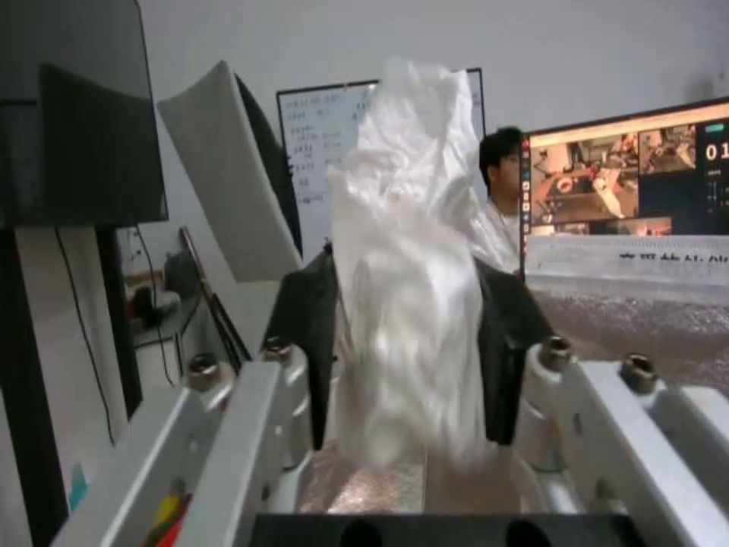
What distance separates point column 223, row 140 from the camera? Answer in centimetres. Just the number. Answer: 140.9
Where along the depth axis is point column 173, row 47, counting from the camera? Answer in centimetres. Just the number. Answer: 246.0
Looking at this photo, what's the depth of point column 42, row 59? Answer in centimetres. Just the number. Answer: 68.4
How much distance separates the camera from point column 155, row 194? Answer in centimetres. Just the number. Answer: 116.9
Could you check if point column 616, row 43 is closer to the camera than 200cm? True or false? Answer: False
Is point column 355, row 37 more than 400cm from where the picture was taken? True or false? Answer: False
